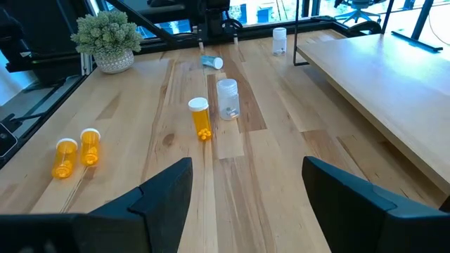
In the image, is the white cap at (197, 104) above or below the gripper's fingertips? In the image, the white cap at (197, 104) is above the gripper's fingertips.
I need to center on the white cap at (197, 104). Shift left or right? Hmm, left.
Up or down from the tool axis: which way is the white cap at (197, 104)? To aim directly at the white cap at (197, 104), the end effector must shift, in its own frame, down.
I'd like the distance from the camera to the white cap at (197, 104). Looks like 311 mm.
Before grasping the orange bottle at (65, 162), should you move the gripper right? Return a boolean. False
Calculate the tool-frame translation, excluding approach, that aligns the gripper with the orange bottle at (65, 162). It's 240 mm to the left and 101 mm down in the gripper's frame.
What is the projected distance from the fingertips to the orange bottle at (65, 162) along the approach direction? 180 mm.
